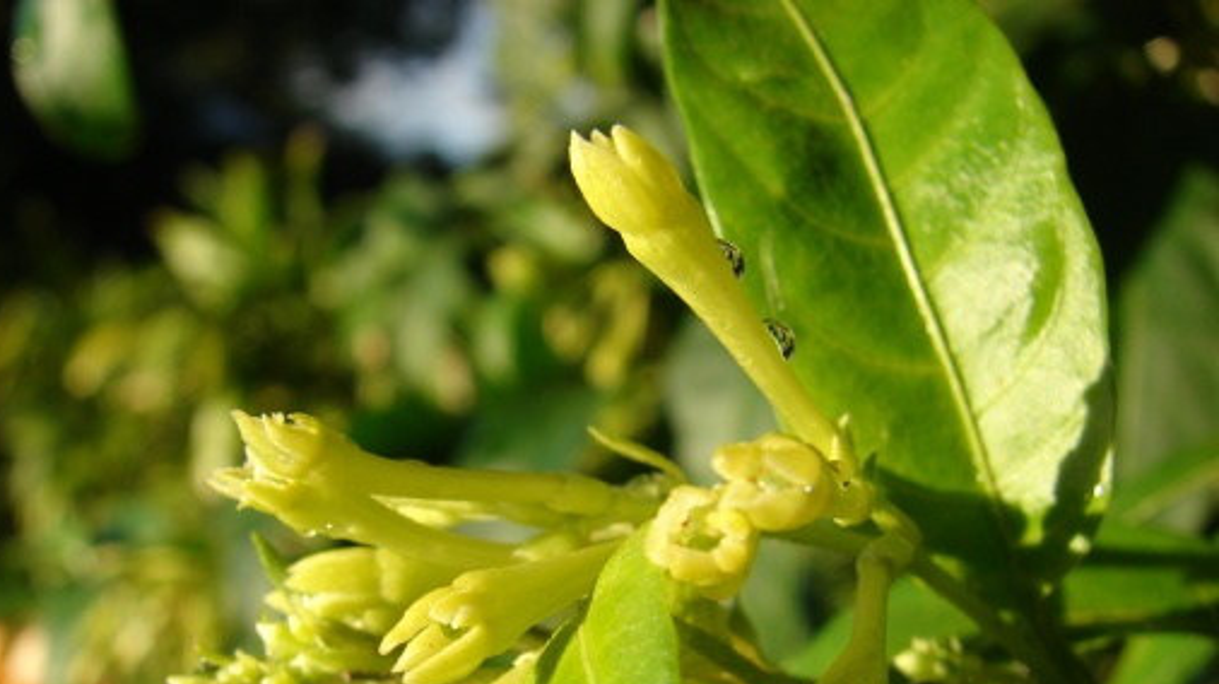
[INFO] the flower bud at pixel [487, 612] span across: 0.5 centimetres
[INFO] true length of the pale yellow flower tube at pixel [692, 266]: 2.5 centimetres
